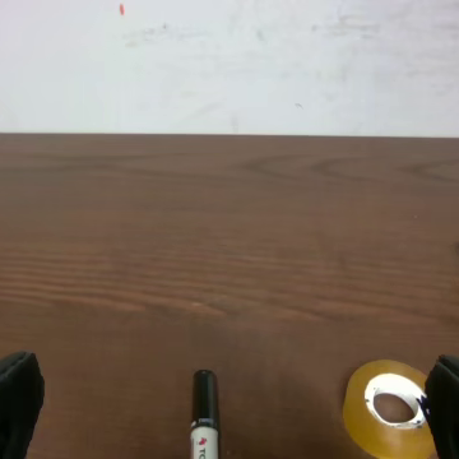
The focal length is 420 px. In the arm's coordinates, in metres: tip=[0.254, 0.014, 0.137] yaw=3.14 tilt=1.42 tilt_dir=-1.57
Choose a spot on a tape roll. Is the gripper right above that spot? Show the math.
Tape roll: pixel (378, 432)
Spot straight below the gripper: below the picture
Gap right in the picture ~ 0.078 m
Gap up in the picture ~ 0.061 m
Picture right, in the arm's axes = (cos(yaw), sin(yaw)) = (cos(3.14), sin(3.14)) = (-1.000, 0.002)
Picture up, in the arm's axes = (-sin(yaw), cos(yaw)) = (-0.002, -1.000)
Move = gap right * picture right + gap up * picture up = 0.078 * (-1.000, 0.002) + 0.061 * (-0.002, -1.000) = (-0.078, -0.061) m
Goal = tip + move = (0.254, 0.014) + (-0.078, -0.061) = (0.176, -0.047) m
Length of the move = sqrt((-0.078)**2 + (-0.061)**2) = 0.099 m
Lined up (within 0.02 m)? 0.099 >= 0.02, so no
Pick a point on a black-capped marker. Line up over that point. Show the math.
Black-capped marker: pixel (205, 389)
Spot straight below the gripper: below the picture
Gap right in the picture ~ -0.017 m
Gap up in the picture ~ 0.092 m
Picture right, in the arm's axes = (cos(yaw), sin(yaw)) = (cos(3.14), sin(3.14)) = (-1.000, 0.002)
Picture up, in the arm's axes = (-sin(yaw), cos(yaw)) = (-0.002, -1.000)
Move = gap right * picture right + gap up * picture up = -0.017 * (-1.000, 0.002) + 0.092 * (-0.002, -1.000) = (0.017, -0.092) m
Goal = tip + move = (0.254, 0.014) + (0.017, -0.092) = (0.271, -0.078) m
Length of the move = sqrt(0.017**2 + (-0.092)**2) = 0.094 m
Lined up before moving (within 0.02 m)? 0.094 >= 0.02, so no
